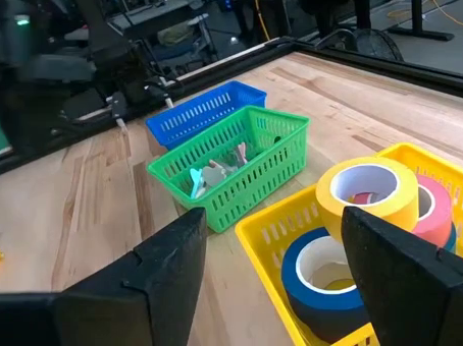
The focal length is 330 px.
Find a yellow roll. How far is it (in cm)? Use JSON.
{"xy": [378, 176], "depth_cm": 21.8}
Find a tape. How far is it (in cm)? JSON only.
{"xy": [326, 304], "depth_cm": 17.4}
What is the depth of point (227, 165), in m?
0.400
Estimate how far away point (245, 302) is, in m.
0.251
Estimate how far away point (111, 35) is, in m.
0.601
